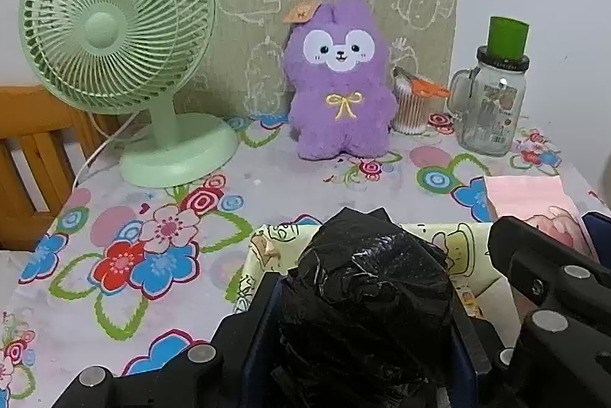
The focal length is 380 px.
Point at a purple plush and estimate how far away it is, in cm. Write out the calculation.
Position in the image: (335, 61)
Endpoints: (292, 84), (385, 74)
Apparent size = sqrt((385 - 292)**2 + (84 - 74)**2) = 94 px
Actual size ~ 12.1 cm
Depth = focal length * actual size / apparent size = 380 * 12.1 / 94 = 48.9 cm
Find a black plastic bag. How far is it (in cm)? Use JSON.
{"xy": [369, 292], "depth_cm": 8.2}
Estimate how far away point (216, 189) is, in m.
0.431
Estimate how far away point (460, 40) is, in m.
0.557
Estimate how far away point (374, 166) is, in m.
0.479
